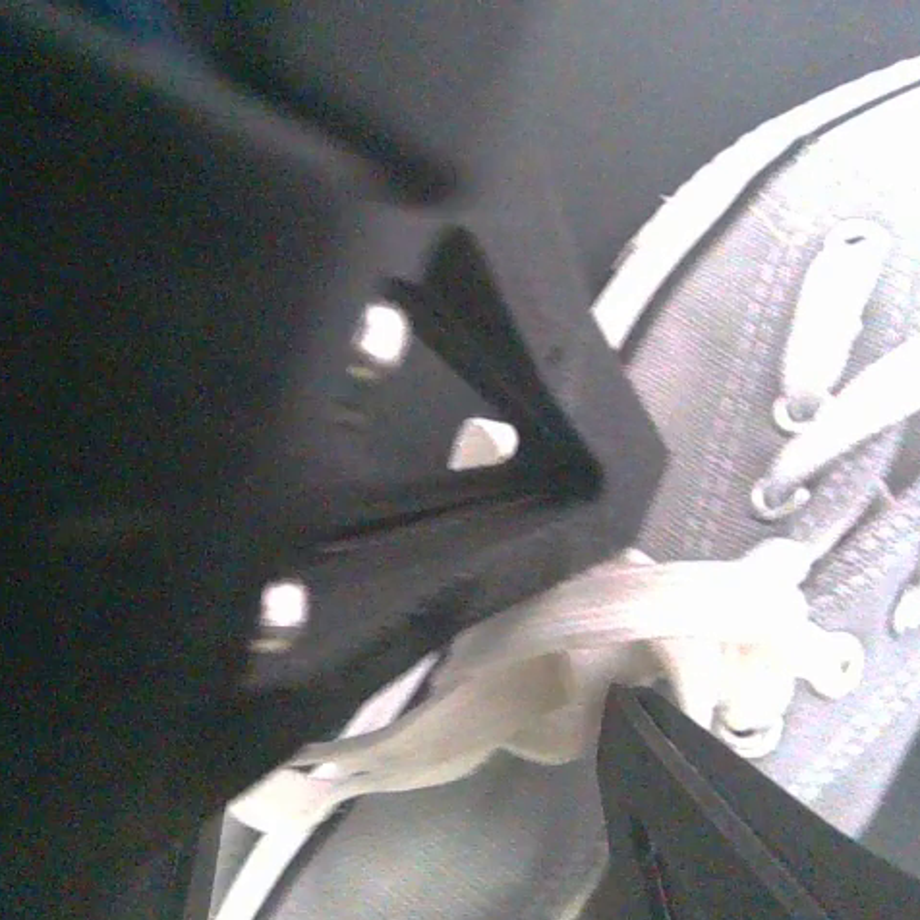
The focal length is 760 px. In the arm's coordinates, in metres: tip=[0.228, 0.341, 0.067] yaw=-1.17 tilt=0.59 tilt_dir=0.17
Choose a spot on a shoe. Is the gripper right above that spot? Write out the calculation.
Shoe: at (810, 314)
Where the gripper would land: (405, 718)
Gap right in the image ≈ 0.074 m
Gap up in the image ≈ 0.063 m
Image right, in the arm's axes = (cos(yaw), sin(yaw)) = (cos(-1.17), sin(-1.17)) = (0.390, -0.921)
Image up, in the arm's axes = (-sin(yaw), cos(yaw)) = (0.921, 0.390)
Move = gap right × image right + gap up × image up = 0.074 × (0.390, -0.921) + 0.063 × (0.921, 0.390) = (0.087, -0.044) m
Goal = tip + move = (0.228, 0.341) + (0.087, -0.044) = (0.315, 0.297) m
Distance to move = √(0.087² + (-0.044)²) = 0.097 m
Lined up (within 0.02 m)? 0.097 ≥ 0.02, so no
